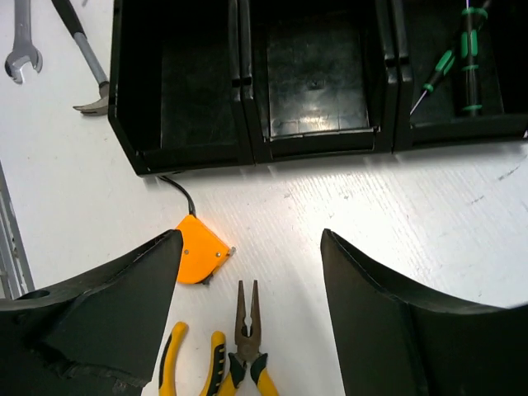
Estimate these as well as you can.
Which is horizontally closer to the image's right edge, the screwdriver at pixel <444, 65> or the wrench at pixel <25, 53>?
the screwdriver
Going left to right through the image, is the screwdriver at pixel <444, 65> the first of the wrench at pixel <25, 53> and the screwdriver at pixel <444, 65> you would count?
no
